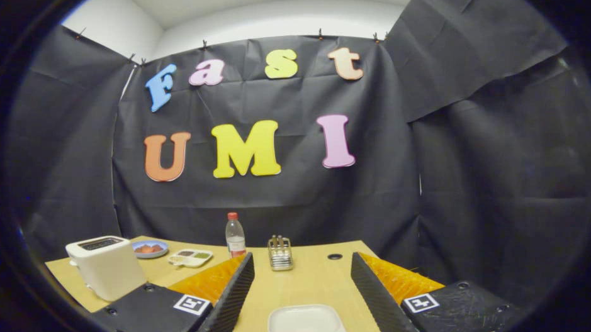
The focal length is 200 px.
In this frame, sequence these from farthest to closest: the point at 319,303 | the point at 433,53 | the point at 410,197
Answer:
the point at 410,197
the point at 433,53
the point at 319,303

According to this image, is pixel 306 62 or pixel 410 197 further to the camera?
pixel 306 62

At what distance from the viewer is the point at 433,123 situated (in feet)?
2.518

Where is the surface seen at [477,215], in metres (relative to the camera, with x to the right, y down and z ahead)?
(0.674, 0.217, 0.500)

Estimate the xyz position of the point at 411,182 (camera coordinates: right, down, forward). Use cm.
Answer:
(60.1, 10.2, 93.3)

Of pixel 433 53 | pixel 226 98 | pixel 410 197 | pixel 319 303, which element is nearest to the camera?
pixel 319 303

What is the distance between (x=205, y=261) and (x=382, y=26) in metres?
2.004

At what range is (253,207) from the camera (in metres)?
0.994

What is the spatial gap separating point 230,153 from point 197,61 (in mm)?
800

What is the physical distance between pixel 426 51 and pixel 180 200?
155.4 cm

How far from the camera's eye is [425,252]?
2.632 feet

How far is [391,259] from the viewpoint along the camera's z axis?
2.962 feet

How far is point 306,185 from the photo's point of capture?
1.008 meters

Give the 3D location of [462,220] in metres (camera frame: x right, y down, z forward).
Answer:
(0.671, 0.258, 0.578)

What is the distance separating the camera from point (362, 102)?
101.1 cm

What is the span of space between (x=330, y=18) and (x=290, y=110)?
0.983m

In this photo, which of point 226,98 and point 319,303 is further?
point 226,98

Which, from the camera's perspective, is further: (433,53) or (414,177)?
(414,177)

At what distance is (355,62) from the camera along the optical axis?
1059mm

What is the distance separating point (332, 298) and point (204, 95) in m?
1.241

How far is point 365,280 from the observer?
4.26 inches

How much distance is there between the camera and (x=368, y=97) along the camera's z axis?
101.2 cm

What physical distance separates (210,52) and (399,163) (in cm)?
142.6
